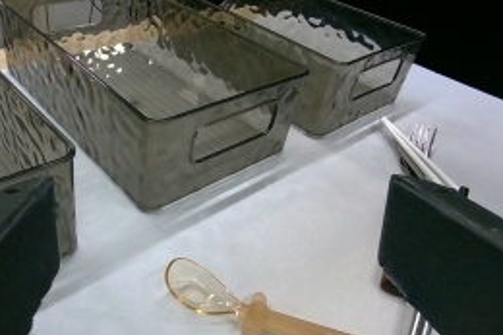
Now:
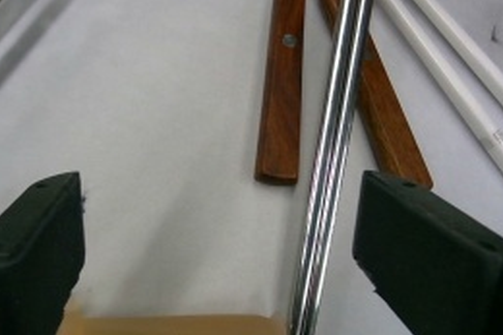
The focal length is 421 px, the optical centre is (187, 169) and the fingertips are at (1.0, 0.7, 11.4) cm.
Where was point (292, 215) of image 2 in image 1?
[404, 314]
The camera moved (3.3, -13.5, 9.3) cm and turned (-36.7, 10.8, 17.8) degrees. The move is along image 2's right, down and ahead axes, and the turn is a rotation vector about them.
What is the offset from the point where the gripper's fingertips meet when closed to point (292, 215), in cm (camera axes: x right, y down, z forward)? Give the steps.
In image 1: (404, 314)
Lens distortion: small
Corrected for the turn = (404, 314) rotated by (36.7, -10.8, -17.8) degrees = (306, -22)
Shift in y = -22 - 215 = -237 px
Pixels from centre = -22 - 169 = -191 px
Depth = (focal length * move down - pixels from centre * move ahead) / shift = (421 * (-13.5) - (-191) * 9.3) / (-237) = (-5683.5 - (-1776.3)) / (-237) = -3907.2 / (-237) = 16.5 cm
Right of the camera = (x - centre x) * depth / focal length = (292 - 187) * 16.5 / 421 = 4.1 cm
Down from the camera = (y - centre y) * depth / focal length = (215 - 169) * 16.5 / 421 = 1.8 cm
From the fingertips = (right, down, depth) - fingertips = (4.1, 1.8, 16.5) - (1.0, 0.7, 11.4) = (3.1, 1.1, 5.1) cm
Between the fingers? no
